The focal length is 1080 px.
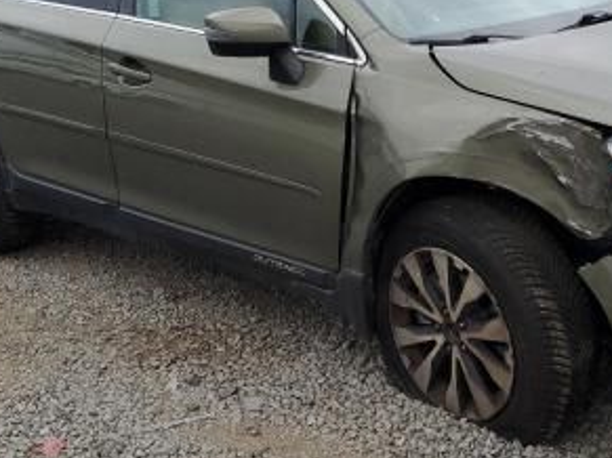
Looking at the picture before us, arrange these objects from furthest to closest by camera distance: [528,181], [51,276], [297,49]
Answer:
[51,276]
[297,49]
[528,181]

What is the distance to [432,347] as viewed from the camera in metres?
3.26

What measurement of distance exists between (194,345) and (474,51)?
167 cm

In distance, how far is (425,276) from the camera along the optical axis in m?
3.18

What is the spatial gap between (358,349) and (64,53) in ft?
5.33

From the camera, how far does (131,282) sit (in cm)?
488

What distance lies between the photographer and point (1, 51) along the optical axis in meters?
4.66

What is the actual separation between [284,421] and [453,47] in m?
1.31

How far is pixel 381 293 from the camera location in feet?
11.0

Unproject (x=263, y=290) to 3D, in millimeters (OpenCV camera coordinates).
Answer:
(-171, 259, 4589)

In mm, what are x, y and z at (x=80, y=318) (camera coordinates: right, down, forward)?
(-901, 359, 4530)

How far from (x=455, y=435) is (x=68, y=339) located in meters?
1.76

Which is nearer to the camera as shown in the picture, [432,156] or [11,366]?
[432,156]

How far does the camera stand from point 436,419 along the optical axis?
3339 millimetres

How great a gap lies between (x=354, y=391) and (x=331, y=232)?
0.60m

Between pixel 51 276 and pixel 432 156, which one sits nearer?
pixel 432 156

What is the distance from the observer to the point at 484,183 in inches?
115

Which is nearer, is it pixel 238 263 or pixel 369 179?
pixel 369 179

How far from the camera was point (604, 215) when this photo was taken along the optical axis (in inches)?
105

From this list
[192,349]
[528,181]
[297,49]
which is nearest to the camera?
[528,181]

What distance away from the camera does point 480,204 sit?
9.85 ft

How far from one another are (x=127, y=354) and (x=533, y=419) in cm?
172

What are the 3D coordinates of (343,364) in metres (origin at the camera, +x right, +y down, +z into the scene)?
(0.14, 0.48, 3.87)
